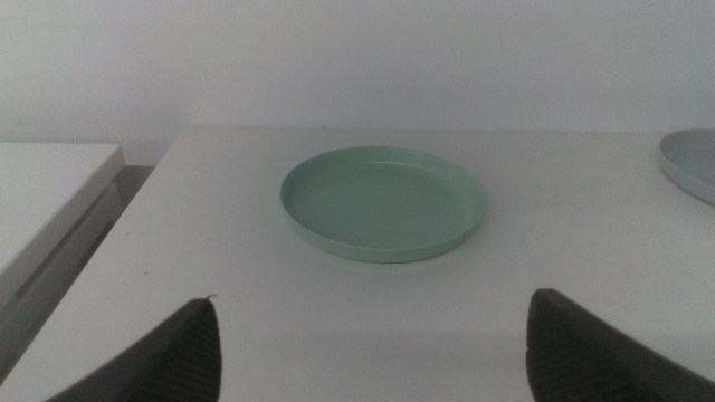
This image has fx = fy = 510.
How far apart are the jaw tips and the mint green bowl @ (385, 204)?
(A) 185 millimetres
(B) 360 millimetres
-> B
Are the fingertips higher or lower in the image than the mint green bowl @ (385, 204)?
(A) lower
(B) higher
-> A
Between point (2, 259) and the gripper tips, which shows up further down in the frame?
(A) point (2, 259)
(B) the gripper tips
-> B
